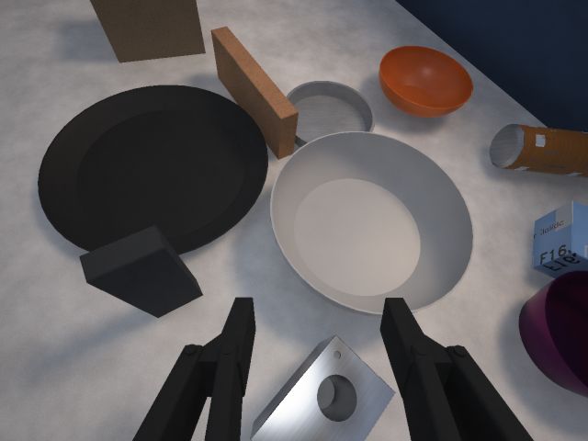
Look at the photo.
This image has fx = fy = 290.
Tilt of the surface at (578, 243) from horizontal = 0°
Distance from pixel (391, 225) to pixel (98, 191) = 12 in
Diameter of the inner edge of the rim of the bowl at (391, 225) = 7 in
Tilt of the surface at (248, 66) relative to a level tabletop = 1°
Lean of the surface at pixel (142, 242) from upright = 90°
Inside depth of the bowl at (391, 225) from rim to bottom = 2 in
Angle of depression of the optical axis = 62°
